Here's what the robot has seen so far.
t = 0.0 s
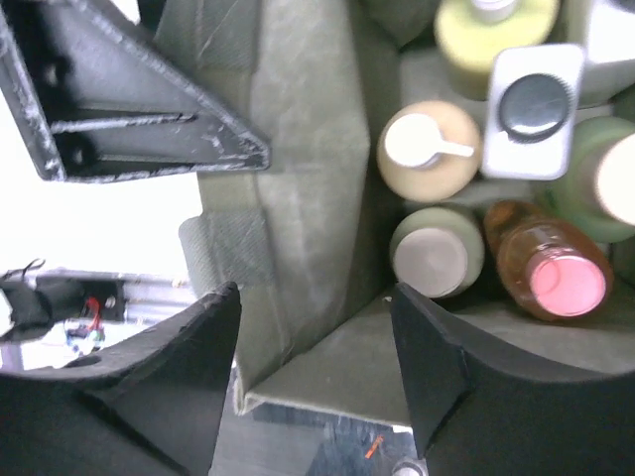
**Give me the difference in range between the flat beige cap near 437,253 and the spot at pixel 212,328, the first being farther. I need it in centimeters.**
14.5 centimeters

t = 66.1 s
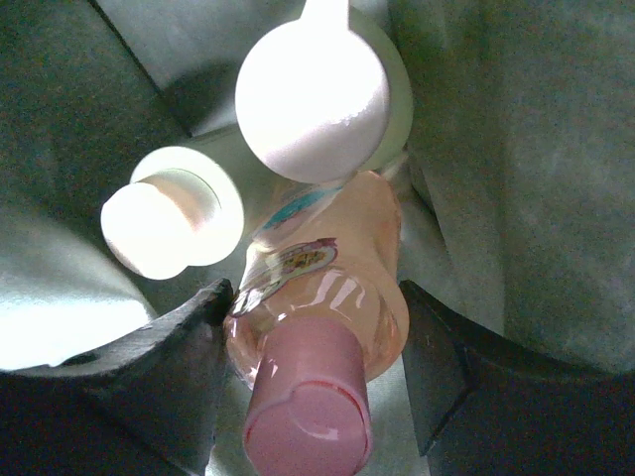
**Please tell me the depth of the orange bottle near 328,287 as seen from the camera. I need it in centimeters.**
10.4 centimeters

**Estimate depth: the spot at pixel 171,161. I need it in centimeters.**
19.8 centimeters

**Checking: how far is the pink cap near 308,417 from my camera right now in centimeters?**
8.1 centimeters

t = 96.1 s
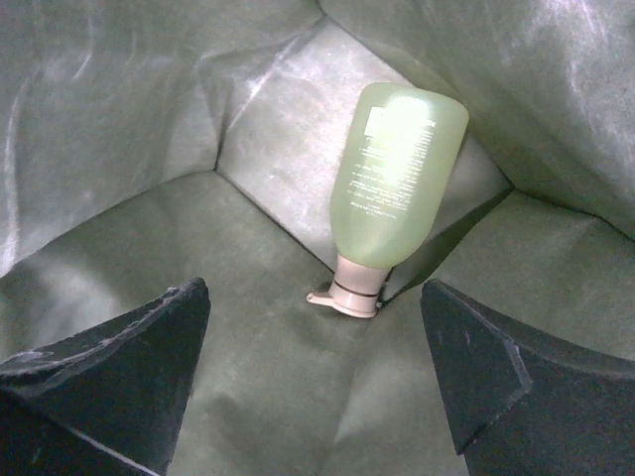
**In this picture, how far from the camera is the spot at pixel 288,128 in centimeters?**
36.3 centimeters

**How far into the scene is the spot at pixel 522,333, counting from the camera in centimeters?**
9.1 centimeters

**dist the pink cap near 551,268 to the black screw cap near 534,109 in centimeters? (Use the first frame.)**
8.3 centimeters

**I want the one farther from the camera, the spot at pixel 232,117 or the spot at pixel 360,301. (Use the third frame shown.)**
The spot at pixel 232,117

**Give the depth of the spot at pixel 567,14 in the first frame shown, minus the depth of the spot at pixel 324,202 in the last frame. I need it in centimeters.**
-13.1 centimeters

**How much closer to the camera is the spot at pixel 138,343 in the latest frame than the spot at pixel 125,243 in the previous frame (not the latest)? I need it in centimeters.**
9.6 centimeters

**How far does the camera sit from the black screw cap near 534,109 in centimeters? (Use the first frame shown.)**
20.0 centimeters

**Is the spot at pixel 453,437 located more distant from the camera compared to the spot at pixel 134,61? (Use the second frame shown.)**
No

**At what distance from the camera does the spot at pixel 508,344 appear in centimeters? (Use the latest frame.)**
8.4 centimeters

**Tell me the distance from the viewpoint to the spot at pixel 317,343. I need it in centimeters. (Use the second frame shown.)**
8.9 centimeters

